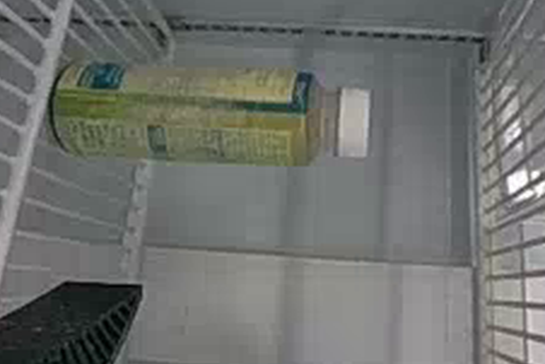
Input: Estimate the distance between the camera and the bottle at [206, 116]. (in mm) Digits only.
Output: 281
Input: What's the minimum gripper opening that fits around the bottle at [206, 116]? (in mm) Digits only.
Output: 52
Input: How long is the bottle at [206, 116] from one end to the other? (in mm) Digits only.
Output: 173
